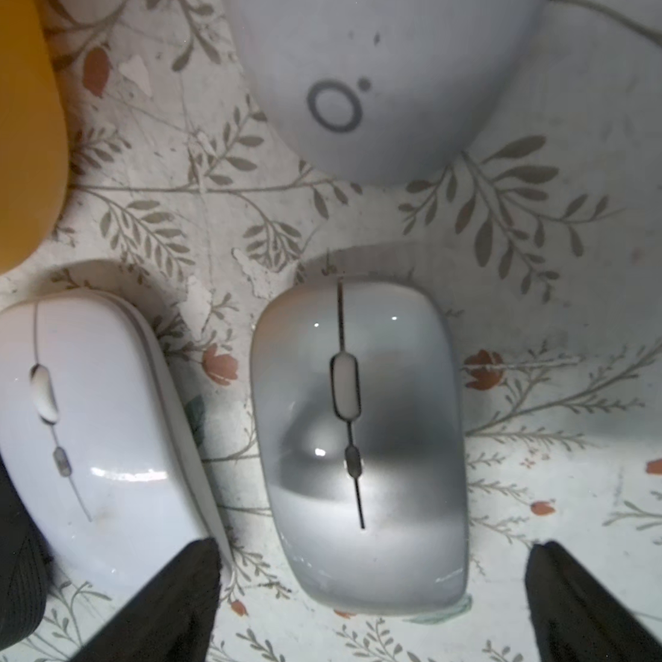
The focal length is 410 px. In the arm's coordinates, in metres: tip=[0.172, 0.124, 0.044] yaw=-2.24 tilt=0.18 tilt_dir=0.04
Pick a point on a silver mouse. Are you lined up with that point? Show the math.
Silver mouse: at (352, 357)
Where the gripper would land: (388, 505)
Error right in the picture ≈ -0.010 m
Error up in the picture ≈ 0.038 m
Picture right, in the arm's axes = (cos(yaw), sin(yaw)) = (cos(-2.24), sin(-2.24)) = (-0.620, -0.784)
Picture up, in the arm's axes = (-sin(yaw), cos(yaw)) = (0.784, -0.620)
Move = error right × picture right + error up × picture up = -0.010 × (-0.620, -0.784) + 0.038 × (0.784, -0.620) = (0.036, -0.016) m
Target = tip + move = (0.172, 0.124) + (0.036, -0.016) = (0.208, 0.108) m
Length of the move = √(0.036² + (-0.016)²) = 0.039 m
Lined up (within 0.02 m)? 0.039 ≥ 0.02, so no
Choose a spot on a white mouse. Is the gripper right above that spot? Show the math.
White mouse: at (87, 415)
Where the gripper would land: (388, 505)
Error right in the picture ≈ -0.086 m
Error up in the picture ≈ 0.020 m
Picture right, in the arm's axes = (cos(yaw), sin(yaw)) = (cos(-2.24), sin(-2.24)) = (-0.620, -0.784)
Picture up, in the arm's axes = (-sin(yaw), cos(yaw)) = (0.784, -0.620)
Move = error right × picture right + error up × picture up = -0.086 × (-0.620, -0.784) + 0.020 × (0.784, -0.620) = (0.069, 0.055) m
Target = tip + move = (0.172, 0.124) + (0.069, 0.055) = (0.241, 0.179) m
Length of the move = √(0.069² + 0.055²) = 0.088 m
Lined up (within 0.02 m)? 0.088 ≥ 0.02, so no
